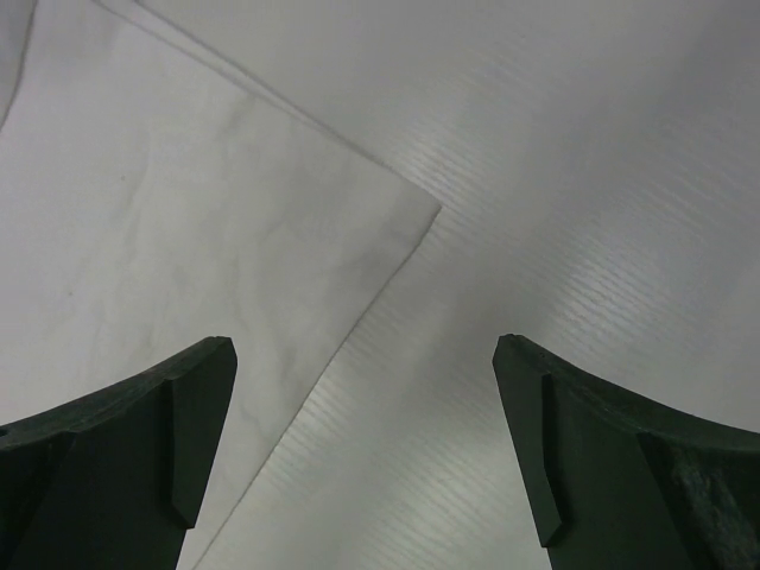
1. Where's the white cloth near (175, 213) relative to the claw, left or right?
Left
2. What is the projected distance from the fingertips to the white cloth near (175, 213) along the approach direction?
8.8 cm
